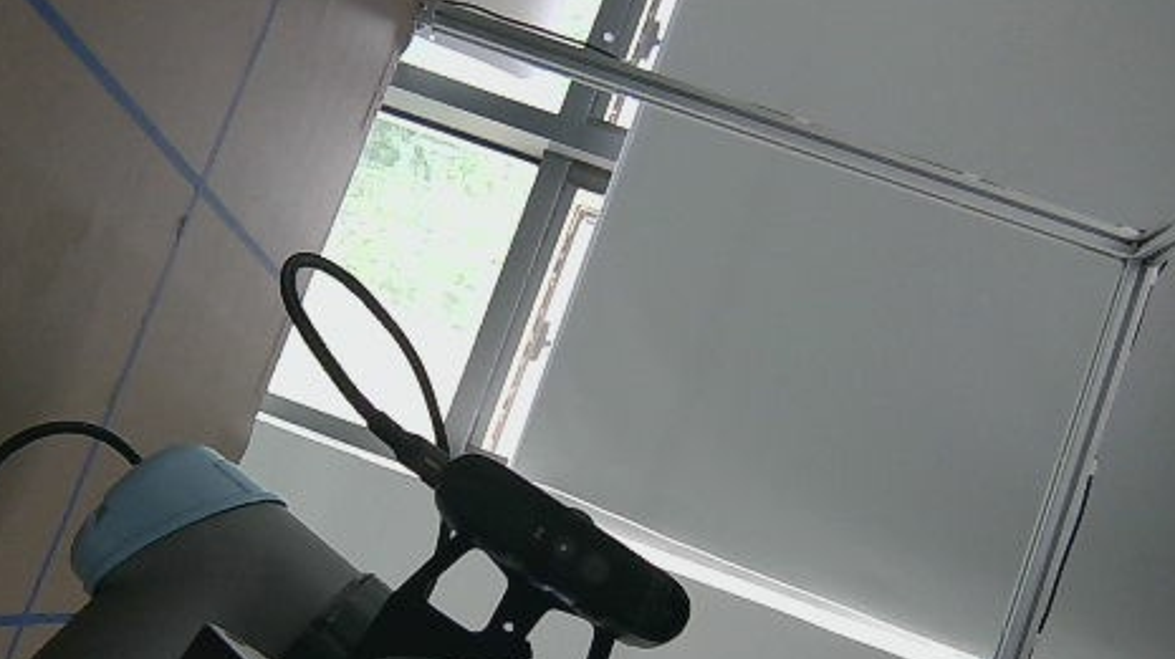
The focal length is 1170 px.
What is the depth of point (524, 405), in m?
2.789
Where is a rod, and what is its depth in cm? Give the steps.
Location: (461, 21)
Opposite edges: (421, 9), (1135, 247)
Apparent size = sqrt((1135 - 421)^2 + (247 - 9)^2) = 753 px
True size: about 87.1 cm
Distance = focal length * true size / apparent size = 1170 * 87.1 / 753 = 135.3 cm
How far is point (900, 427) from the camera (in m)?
2.580
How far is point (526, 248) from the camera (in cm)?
280.2
